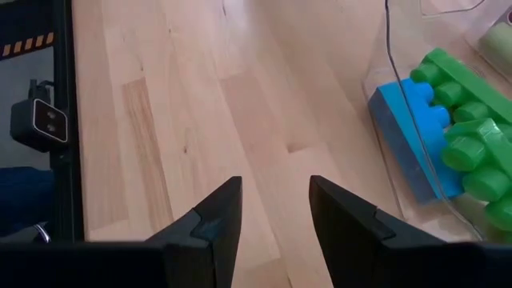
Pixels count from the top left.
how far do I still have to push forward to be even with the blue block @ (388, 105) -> 172 mm
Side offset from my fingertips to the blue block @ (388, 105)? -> right 127 mm
